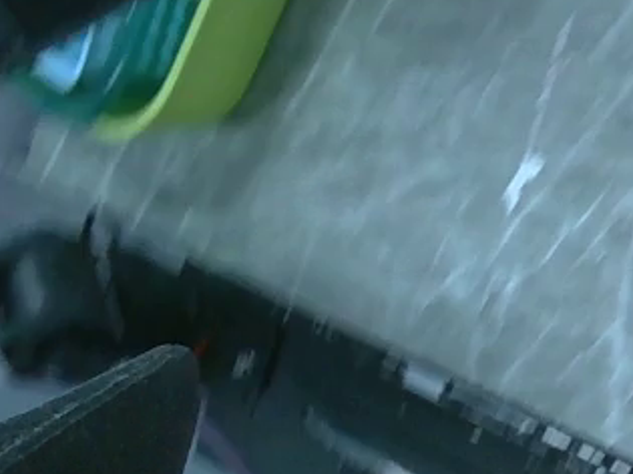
In terms of distance to the camera, between the point at 507,65 and the point at 230,468 the larger belongs to the point at 230,468.
A string stretched from the point at 169,171 to the point at 615,91 would measure 36.5cm.
The camera sees the point at 129,392 at a depth of 12.8cm.
